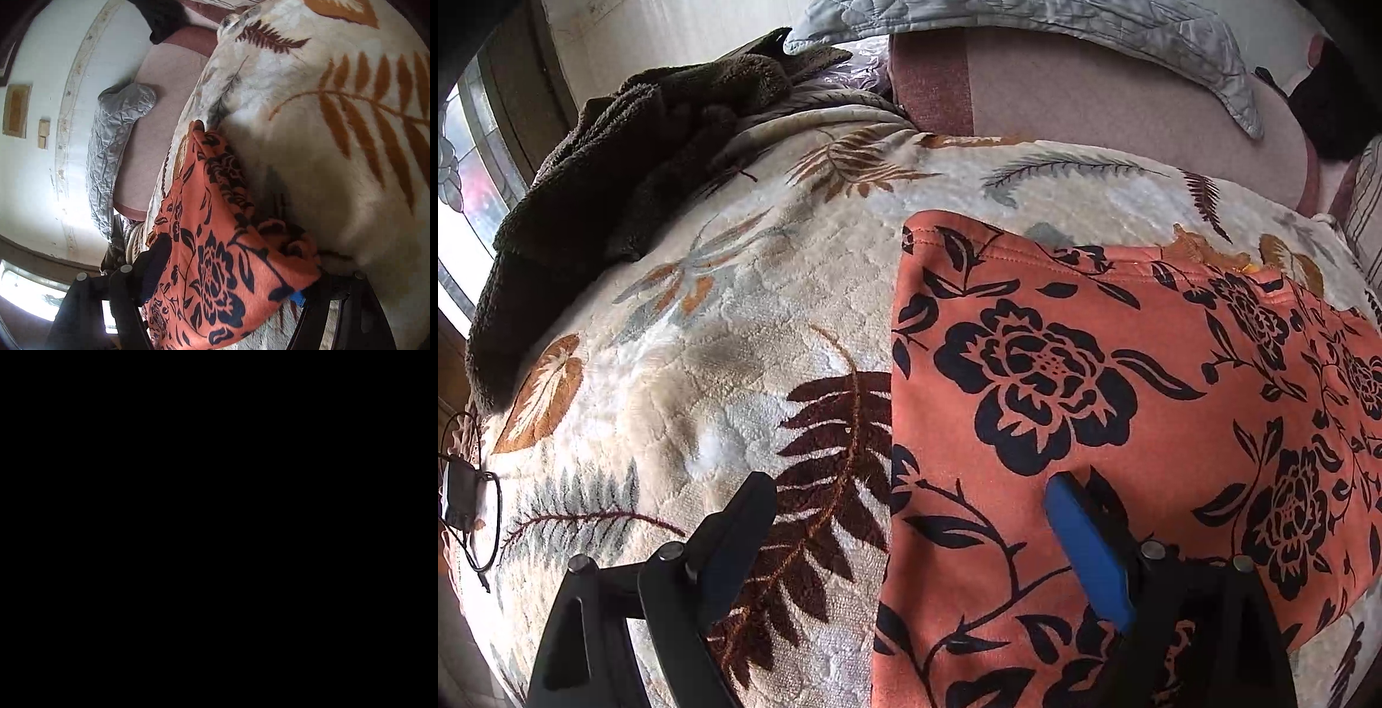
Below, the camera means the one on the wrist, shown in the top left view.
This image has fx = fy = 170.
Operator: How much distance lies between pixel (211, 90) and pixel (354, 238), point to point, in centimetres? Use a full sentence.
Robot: distance from pixel (211, 90) to pixel (354, 238) is roughly 31.4 centimetres
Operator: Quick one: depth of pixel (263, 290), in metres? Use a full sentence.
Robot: The distance between the lens and pixel (263, 290) is 0.056 metres.
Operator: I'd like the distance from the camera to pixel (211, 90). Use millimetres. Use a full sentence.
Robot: Looking through the camera, pixel (211, 90) is about 294 millimetres away.
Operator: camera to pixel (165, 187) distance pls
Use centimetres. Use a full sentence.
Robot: Pixel (165, 187) appears at a camera distance of 40.5 centimetres.
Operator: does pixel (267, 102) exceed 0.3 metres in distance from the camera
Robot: nope
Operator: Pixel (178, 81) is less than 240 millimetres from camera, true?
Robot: nope
